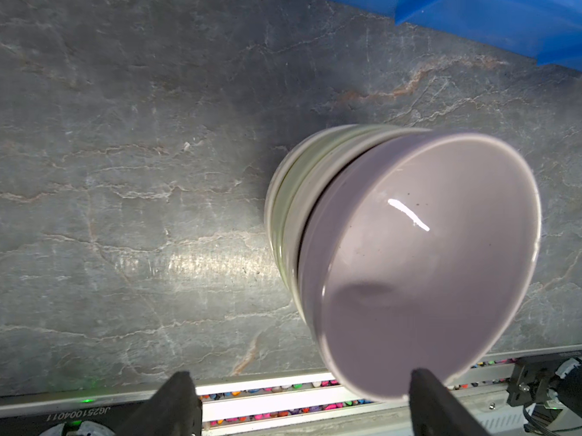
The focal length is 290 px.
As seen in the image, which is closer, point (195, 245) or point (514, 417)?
point (195, 245)

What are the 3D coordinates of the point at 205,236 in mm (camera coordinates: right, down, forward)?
(-69, 14, 236)

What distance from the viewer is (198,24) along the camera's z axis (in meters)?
0.20

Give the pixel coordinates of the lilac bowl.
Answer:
[414, 260]

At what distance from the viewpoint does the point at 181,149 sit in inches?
8.49

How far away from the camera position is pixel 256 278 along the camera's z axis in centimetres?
25.7

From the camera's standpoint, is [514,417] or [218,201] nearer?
[218,201]

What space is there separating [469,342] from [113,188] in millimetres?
242

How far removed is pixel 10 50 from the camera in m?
0.18

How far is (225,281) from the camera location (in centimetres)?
25.0

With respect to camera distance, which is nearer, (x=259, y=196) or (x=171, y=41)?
(x=171, y=41)

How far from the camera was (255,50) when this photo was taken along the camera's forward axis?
0.21m

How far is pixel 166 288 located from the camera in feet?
0.78

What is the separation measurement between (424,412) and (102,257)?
22.7 centimetres

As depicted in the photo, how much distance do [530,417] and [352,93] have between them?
20.11 inches

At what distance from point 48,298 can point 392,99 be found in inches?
12.03

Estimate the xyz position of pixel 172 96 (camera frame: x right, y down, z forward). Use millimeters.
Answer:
(-82, -79, 206)

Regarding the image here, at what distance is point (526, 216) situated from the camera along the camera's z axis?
0.426 feet
